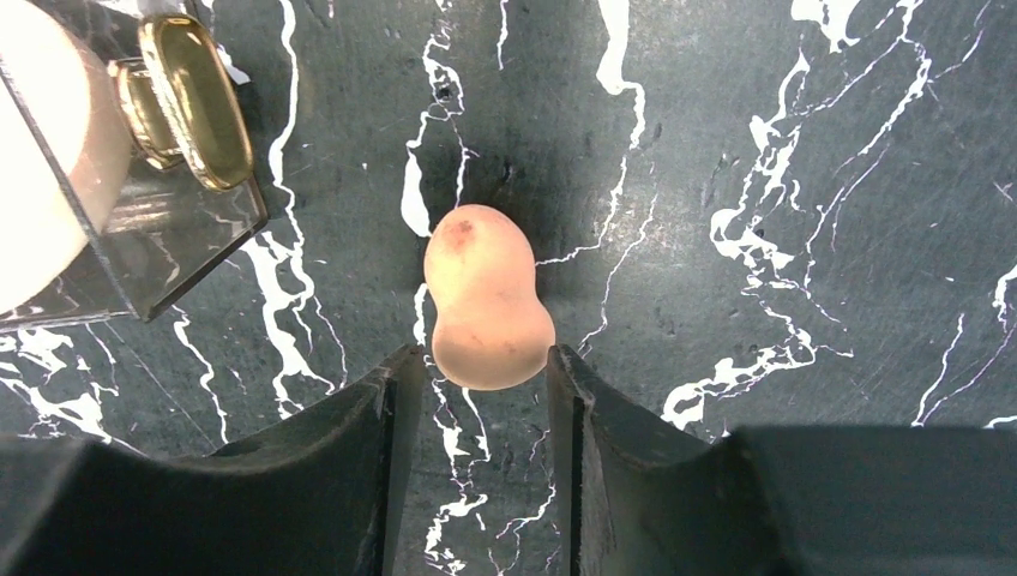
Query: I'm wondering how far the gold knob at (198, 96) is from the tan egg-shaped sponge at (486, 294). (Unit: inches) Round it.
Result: 3 inches
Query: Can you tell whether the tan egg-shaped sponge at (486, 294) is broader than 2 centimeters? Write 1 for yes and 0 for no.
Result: 1
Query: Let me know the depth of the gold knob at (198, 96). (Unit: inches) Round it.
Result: 5 inches
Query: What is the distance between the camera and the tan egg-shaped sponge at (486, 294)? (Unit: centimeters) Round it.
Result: 15 centimeters
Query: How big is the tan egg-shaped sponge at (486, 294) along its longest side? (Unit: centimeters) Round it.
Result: 6 centimeters
